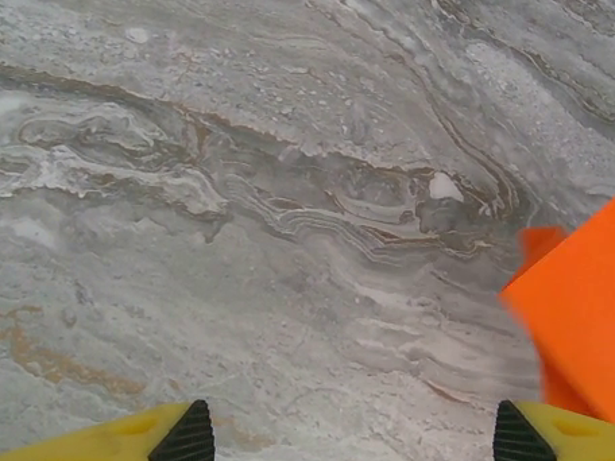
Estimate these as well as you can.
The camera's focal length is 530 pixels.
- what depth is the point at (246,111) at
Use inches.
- 10.8in
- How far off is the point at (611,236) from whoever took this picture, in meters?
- 0.174m
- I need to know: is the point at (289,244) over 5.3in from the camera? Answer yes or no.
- Yes
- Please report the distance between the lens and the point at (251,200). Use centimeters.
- 25.4cm
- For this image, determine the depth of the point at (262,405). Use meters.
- 0.216m
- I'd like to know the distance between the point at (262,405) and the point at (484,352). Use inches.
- 4.5in
